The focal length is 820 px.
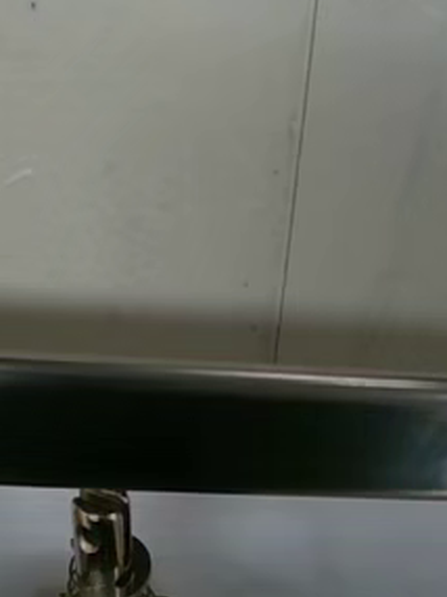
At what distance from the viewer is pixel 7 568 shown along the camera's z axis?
10.8 centimetres

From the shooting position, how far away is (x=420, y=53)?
0.100m

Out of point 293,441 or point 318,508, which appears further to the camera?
point 318,508

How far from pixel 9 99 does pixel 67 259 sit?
0.067 ft

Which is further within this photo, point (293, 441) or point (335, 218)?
point (335, 218)

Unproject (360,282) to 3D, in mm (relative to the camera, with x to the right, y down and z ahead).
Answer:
(17, -2, 107)

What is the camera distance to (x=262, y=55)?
0.316 ft

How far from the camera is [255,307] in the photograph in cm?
10.5

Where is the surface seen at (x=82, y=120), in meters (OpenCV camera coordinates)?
(-0.017, -0.021, 0.094)

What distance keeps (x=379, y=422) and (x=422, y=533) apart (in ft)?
0.138

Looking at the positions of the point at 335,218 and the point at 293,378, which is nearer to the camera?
the point at 293,378

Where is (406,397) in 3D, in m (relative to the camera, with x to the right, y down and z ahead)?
(0.017, 0.010, 0.083)

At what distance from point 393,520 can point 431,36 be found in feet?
0.208

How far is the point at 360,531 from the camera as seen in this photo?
0.116m

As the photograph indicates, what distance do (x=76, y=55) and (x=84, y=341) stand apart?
3.5cm

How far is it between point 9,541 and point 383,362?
54mm

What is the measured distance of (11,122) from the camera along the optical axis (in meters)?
0.093

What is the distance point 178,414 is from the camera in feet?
0.255

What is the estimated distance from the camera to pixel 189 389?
7.7 cm

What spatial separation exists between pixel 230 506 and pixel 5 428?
0.146ft

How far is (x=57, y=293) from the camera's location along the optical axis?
3.94 inches
